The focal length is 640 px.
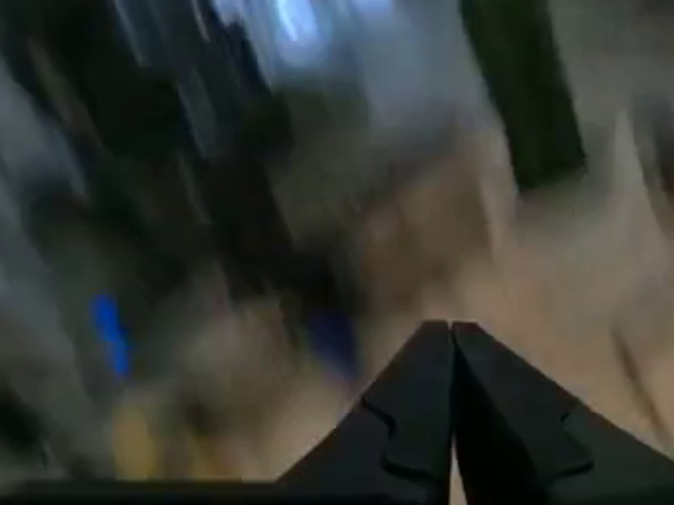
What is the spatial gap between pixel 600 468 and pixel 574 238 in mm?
543

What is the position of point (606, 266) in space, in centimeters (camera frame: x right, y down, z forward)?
(24.8, 1.3, 56.4)

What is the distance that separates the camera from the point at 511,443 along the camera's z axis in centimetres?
6.8

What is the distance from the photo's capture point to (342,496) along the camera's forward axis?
0.115 ft

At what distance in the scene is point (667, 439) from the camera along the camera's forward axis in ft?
1.43

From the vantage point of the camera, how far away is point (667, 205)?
59.2cm

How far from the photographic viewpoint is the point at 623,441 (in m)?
0.06

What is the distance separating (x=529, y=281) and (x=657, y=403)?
0.19 meters

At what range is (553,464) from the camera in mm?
59

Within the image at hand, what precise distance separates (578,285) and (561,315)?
36 millimetres

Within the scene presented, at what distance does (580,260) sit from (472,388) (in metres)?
0.53

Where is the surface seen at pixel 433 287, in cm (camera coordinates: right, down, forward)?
(10.9, 4.0, 70.8)

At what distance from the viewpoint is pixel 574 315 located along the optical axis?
0.56 meters

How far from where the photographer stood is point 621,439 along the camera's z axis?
6.4 centimetres

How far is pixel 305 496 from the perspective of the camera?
1.38 inches

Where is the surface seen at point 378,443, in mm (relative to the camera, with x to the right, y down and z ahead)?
(4, 19, 65)
